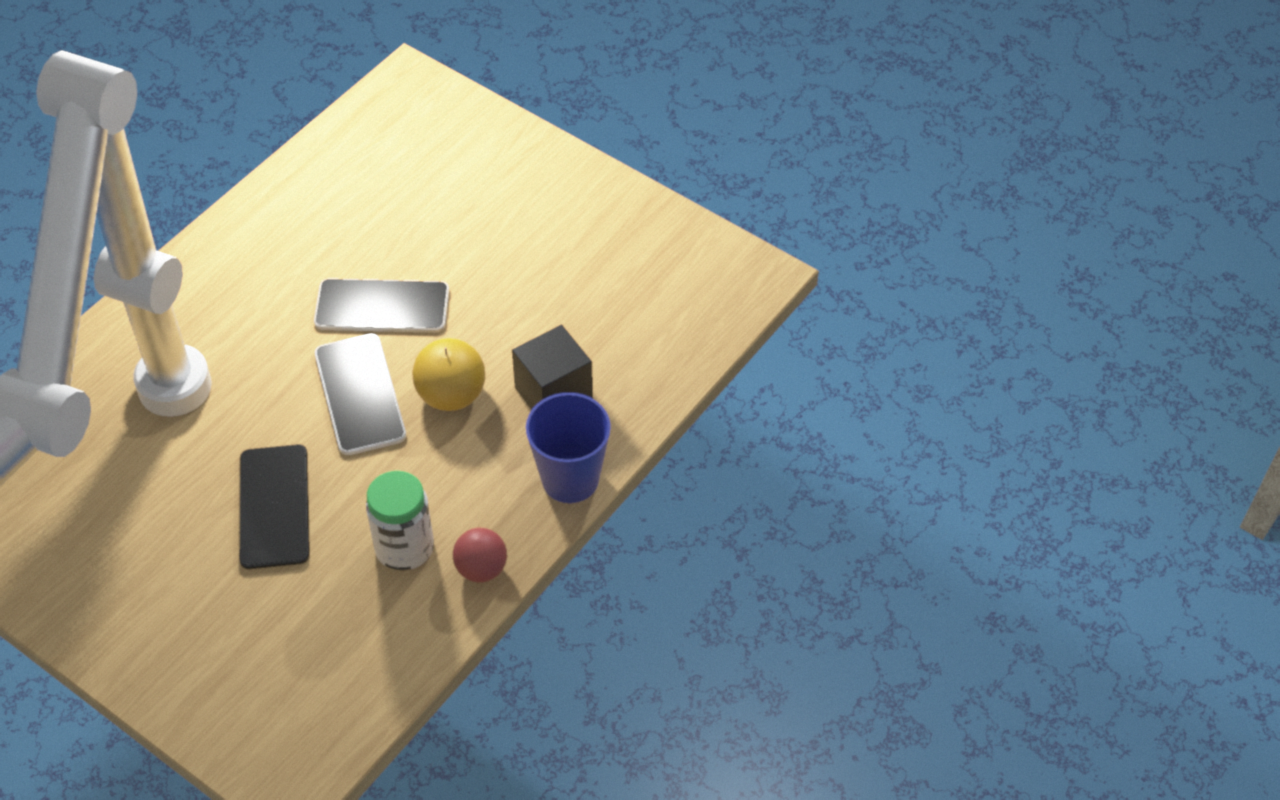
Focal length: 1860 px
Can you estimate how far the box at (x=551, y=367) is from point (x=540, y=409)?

0.07m.

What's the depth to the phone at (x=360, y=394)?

2.06m.

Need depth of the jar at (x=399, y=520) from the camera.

1.86m.

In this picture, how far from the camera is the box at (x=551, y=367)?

2.01m.

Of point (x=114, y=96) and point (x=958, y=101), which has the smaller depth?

Point (x=114, y=96).

